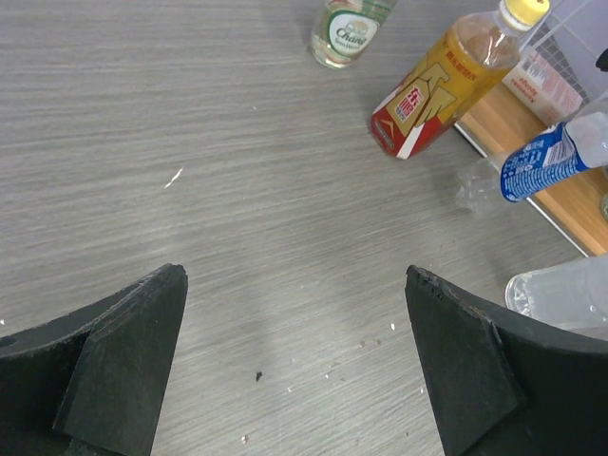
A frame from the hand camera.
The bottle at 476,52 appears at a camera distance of twelve inches.
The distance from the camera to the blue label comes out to thirteen inches.
